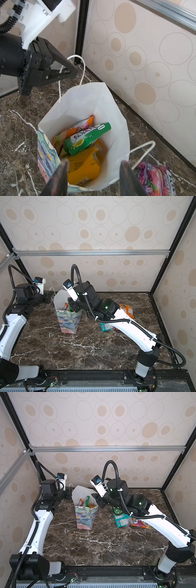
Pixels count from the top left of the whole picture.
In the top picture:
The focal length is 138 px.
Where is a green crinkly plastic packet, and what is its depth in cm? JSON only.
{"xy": [86, 137], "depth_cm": 36.8}
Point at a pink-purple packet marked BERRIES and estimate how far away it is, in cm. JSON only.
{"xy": [158, 182], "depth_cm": 44.9}
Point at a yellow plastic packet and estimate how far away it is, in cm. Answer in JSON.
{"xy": [83, 167], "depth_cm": 35.2}
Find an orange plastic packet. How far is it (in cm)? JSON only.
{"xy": [73, 131], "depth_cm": 42.0}
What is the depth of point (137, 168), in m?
0.513
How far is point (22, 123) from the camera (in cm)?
53.4
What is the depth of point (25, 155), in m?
0.468
